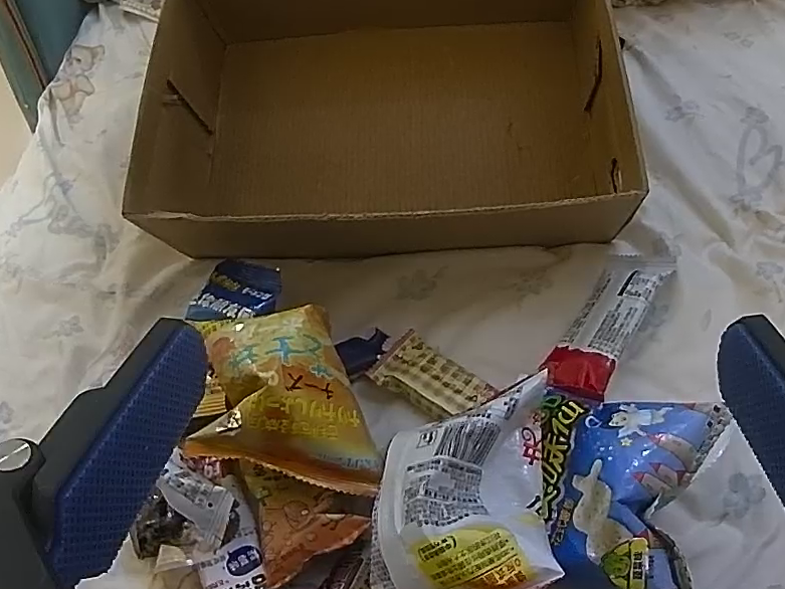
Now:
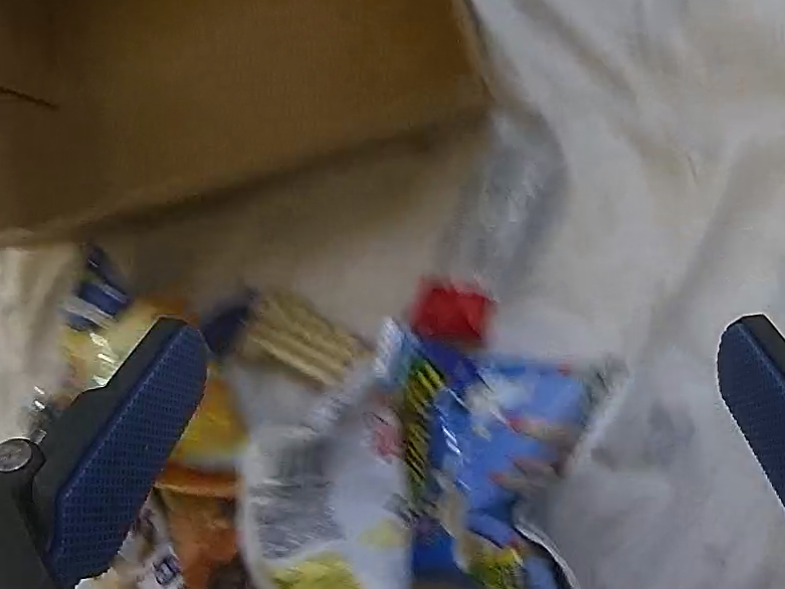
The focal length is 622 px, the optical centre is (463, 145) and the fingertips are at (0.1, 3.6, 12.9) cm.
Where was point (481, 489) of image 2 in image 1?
[623, 484]
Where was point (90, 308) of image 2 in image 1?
[224, 303]
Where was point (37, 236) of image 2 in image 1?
[191, 224]
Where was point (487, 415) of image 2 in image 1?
[627, 429]
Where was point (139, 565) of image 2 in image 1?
[212, 550]
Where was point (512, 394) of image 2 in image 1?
[647, 417]
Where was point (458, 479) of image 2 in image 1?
[602, 477]
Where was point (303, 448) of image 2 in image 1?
[476, 433]
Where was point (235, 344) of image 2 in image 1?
[368, 371]
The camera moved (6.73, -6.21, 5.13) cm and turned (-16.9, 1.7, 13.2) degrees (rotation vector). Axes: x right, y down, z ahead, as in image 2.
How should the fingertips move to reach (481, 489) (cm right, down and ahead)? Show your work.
Same point in image 1: (623, 484)
Lens distortion: noticeable, but triangulation still works here
With the camera's turn undone = (623, 484) rotated by (16.9, -1.7, -13.2) degrees = (635, 236)
Parallax in y = 236 - 489 = -253 px
Pixels from centre = 236 - 145 = 91 px
Depth = (focal length × move down - pixels from centre × move ahead) / parallax = (622 × (-6.21) - 91 × 5.13) / (-253) = (-3862.62 - 466.83) / (-253) = -4329.45 / (-253) = 17.1 cm
Right of the camera ≈ 0.6 cm
Down from the camera ≈ 10.6 cm
From the fingertips = (right, down, depth) - fingertips = (0.6, 10.6, 17.1) - (0.1, 3.6, 12.9) = (0.5, 7.0, 4.2) cm
Would the fingertips close on that exact spot? no
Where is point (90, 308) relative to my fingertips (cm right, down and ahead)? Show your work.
Same point in image 1: (224, 303)
Lens distortion: too large to triangulate
Depth ≈ 25.8 cm
Right of the camera ≈ -18.3 cm
Down from the camera ≈ 8.0 cm
From the fingertips = (right, down, depth) - fingertips = (-18.3, 8.0, 25.8) - (0.1, 3.6, 12.9) = (-18.4, 4.4, 12.9) cm
Would the fingertips close on that exact spot? no
